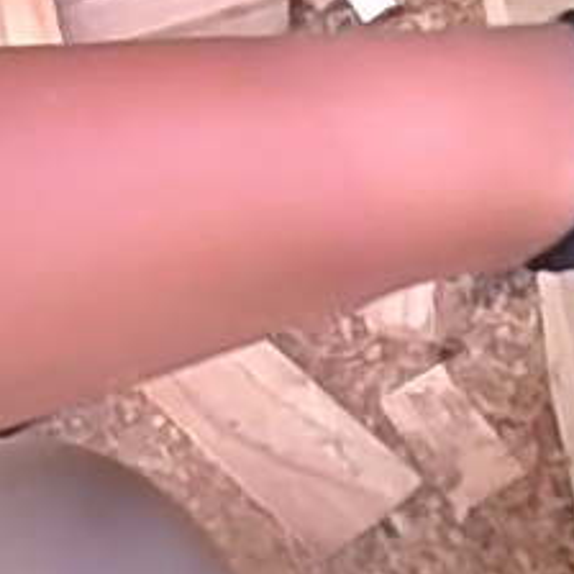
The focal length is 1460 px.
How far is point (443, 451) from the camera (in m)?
0.682
